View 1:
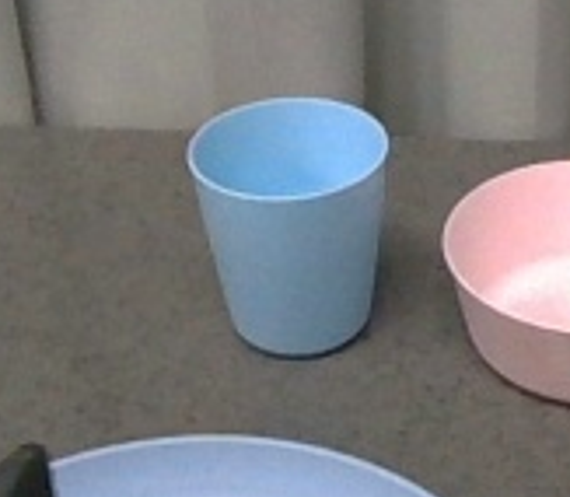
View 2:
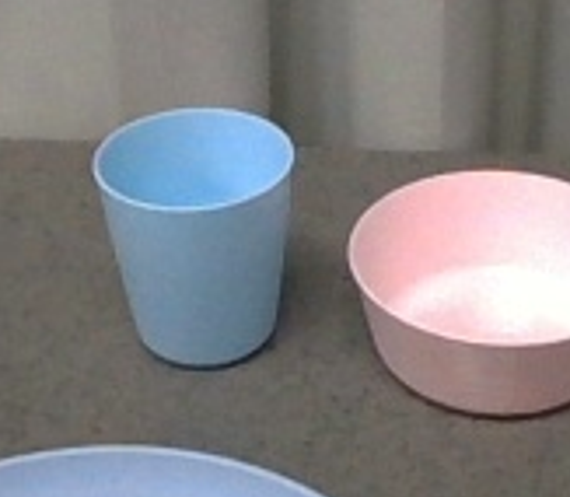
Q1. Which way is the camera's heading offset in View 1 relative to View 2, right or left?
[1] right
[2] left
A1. 2

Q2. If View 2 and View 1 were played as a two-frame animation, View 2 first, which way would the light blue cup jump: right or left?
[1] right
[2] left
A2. 1

